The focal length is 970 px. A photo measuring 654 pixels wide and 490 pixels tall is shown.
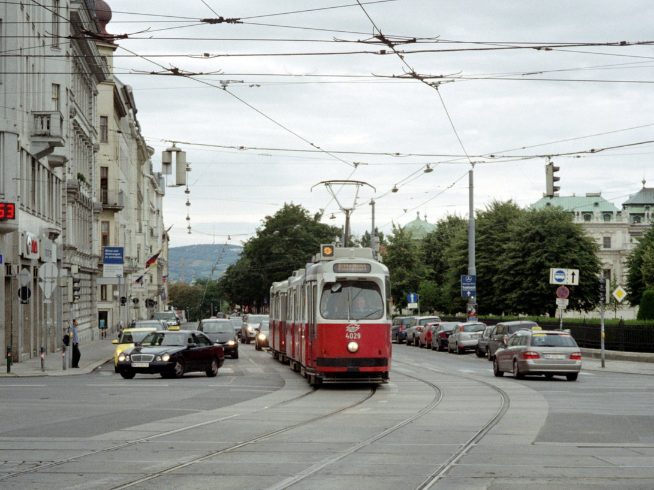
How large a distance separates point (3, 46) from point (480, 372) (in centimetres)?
1899

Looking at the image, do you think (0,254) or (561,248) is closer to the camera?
(0,254)

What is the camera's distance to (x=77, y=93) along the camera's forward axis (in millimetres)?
51533

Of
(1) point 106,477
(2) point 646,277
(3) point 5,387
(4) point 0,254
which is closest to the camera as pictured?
(1) point 106,477

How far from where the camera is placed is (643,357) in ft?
122

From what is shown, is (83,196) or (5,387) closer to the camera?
(5,387)

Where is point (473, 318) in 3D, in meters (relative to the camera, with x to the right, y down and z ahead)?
(7.66, 3.83, 50.60)

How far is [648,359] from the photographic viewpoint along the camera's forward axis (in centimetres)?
3696

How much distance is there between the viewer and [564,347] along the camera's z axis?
89.4ft

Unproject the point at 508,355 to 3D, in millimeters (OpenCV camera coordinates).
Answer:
(5331, 3257, 28556)

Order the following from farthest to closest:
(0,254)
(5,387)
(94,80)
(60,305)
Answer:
(94,80), (60,305), (0,254), (5,387)

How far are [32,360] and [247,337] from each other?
23.3 m

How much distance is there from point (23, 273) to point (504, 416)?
64.8 feet

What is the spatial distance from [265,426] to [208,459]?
366cm

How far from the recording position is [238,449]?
12.0 m

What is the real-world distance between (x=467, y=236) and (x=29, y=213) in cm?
4225

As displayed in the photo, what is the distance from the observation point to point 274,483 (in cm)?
940

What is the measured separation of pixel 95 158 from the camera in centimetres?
6087

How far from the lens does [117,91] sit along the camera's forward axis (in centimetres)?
7468

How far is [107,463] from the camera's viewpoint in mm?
10786

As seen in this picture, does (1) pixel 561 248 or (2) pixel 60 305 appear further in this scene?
(1) pixel 561 248

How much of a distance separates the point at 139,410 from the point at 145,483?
27.3 feet

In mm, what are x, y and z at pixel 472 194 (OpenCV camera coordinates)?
(7380, -2535, 49129)
